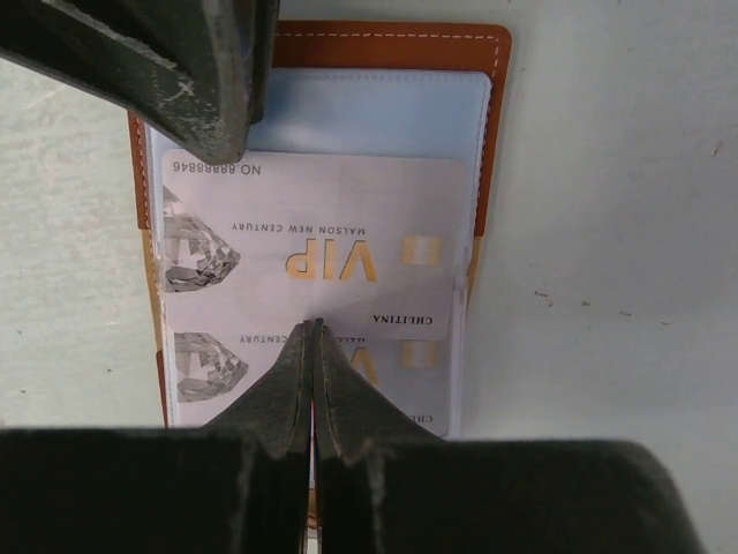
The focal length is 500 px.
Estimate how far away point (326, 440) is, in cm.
7.1
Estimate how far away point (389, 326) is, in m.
0.152
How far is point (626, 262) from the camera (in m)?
0.162
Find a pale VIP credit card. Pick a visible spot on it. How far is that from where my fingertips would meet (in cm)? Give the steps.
Where the fingertips would meet: pixel (312, 333), depth ≈ 14.9 cm
Pale VIP credit card: pixel (308, 236), depth ≈ 14.4 cm
Forward = object depth - fingertip depth = 14.4 - 14.9 = -0.5 cm
Right of the fingertips ≈ -0.1 cm
Down from the fingertips ≈ -2.9 cm
Distance = √(forward² + right² + down²) = √((-0.5)² + (-0.1)² + (-2.9)²) = 2.9 cm
